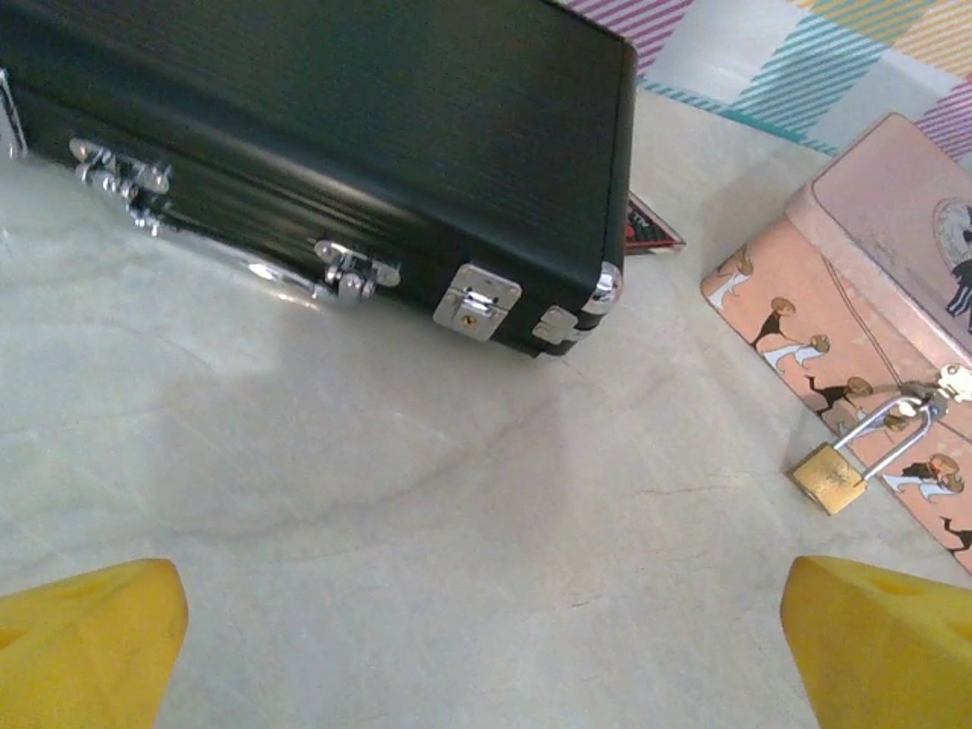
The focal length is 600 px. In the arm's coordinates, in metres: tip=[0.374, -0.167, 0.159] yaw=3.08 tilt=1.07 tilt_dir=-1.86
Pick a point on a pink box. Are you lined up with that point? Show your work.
Pink box: pixel (866, 228)
Where the gripper would land, going straight down: (324, 673)
Offset right in the image ≈ 0.230 m
Offset up in the image ≈ 0.201 m
Image right, in the arm's axes = (cos(yaw), sin(yaw)) = (cos(3.08), sin(3.08)) = (-0.998, 0.062)
Image up, in the arm's axes = (-sin(yaw), cos(yaw)) = (-0.062, -0.998)
Move = offset right × image right + offset up × image up = 0.230 × (-0.998, 0.062) + 0.201 × (-0.062, -0.998) = (-0.242, -0.186) m
New position = tip + move = (0.374, -0.167) + (-0.242, -0.186) = (0.132, -0.353) m
Length of the move = √((-0.242)² + (-0.186)²) = 0.305 m
Lined up (within 0.02 m)? 0.305 ≥ 0.02, so no
